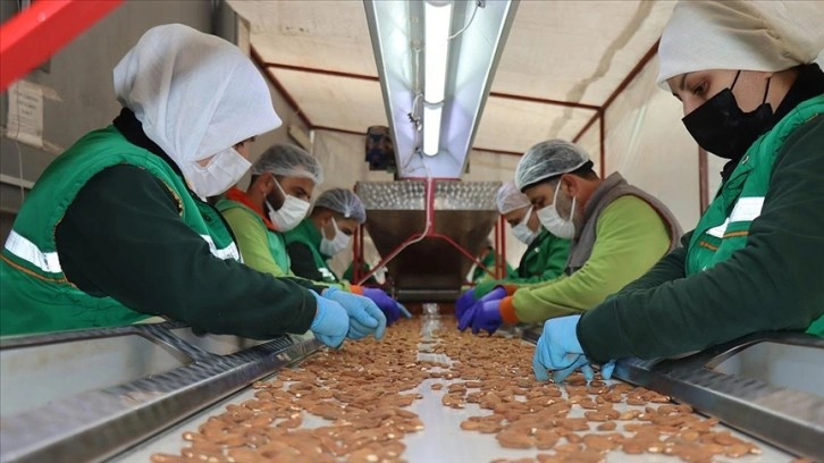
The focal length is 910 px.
For a 0.2 feet opening, is the purple glove at [478, 309] narrow enough? Yes or no?
No.
Tell me: the fluorescent light tube at [431, 128] or the white face mask at [216, 173], which is nearer the camera?
The white face mask.
Quick one: depth of the black face mask at [728, 124]?
4.9 feet.
Can I get the width of the blue glove at [560, 351]?
0.3 feet.
